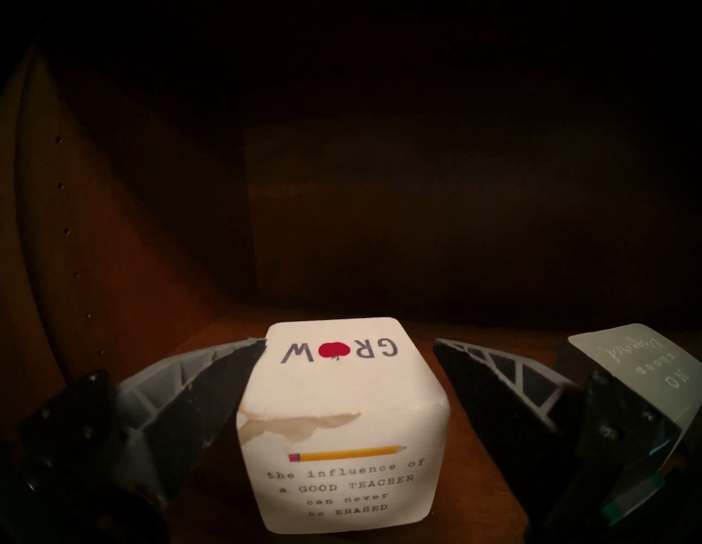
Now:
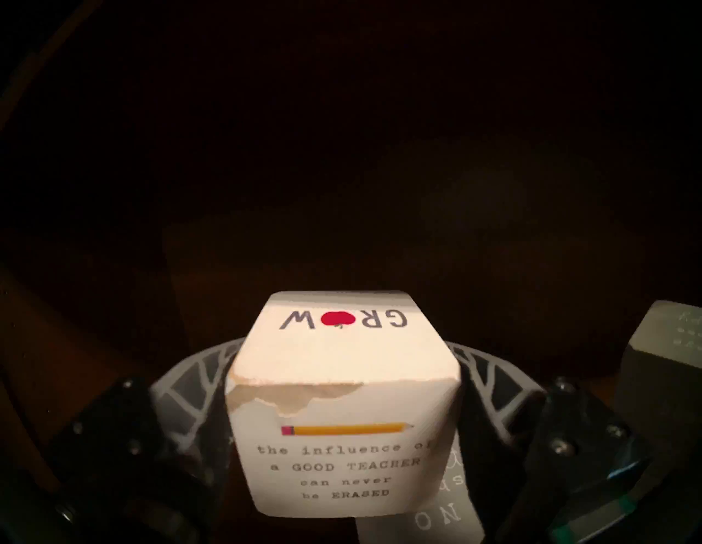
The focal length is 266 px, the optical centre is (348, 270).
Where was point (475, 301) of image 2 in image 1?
[584, 244]
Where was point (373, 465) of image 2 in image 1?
moved
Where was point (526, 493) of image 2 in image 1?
on the gripper
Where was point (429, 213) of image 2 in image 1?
[558, 145]
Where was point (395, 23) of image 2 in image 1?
out of view
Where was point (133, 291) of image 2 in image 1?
[213, 189]
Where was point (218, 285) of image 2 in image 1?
[307, 198]
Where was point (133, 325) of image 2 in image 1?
[210, 228]
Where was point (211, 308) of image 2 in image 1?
[293, 225]
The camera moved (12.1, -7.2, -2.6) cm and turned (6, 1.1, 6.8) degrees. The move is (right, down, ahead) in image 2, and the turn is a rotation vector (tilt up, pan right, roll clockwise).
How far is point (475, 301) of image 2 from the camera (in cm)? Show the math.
Match in image 1: (584, 244)
Lens distortion: too large to triangulate
Depth ≈ 31.7 cm
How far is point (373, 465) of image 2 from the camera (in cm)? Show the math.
Match in image 1: it moved, so can't triangulate
Depth ≈ 8.3 cm
